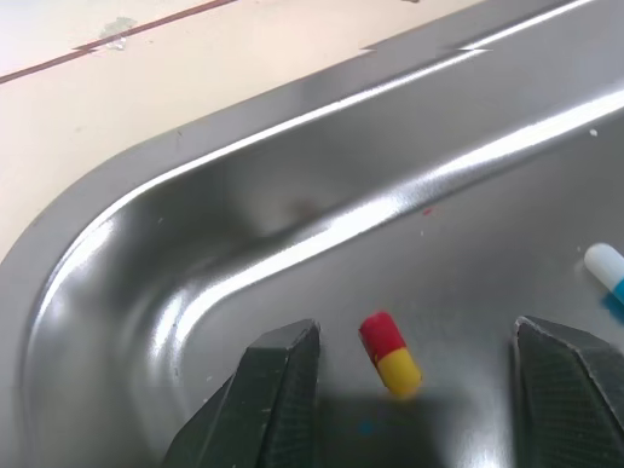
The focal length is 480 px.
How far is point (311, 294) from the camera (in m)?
0.108
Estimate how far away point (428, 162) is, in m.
0.120
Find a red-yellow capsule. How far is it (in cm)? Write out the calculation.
Location: (399, 374)
Edge pixels: (370, 316), (411, 396)
Size in the image = √((411 − 370)² + (396 − 316)²) = 90 px
Real size ≈ 1.9 cm
Depth = focal length × real size ÷ size in the image = 480 × 1.9 ÷ 90 = 10.1 cm
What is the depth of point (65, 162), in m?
0.122
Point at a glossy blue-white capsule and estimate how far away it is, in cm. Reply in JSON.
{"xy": [610, 266], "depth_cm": 10.7}
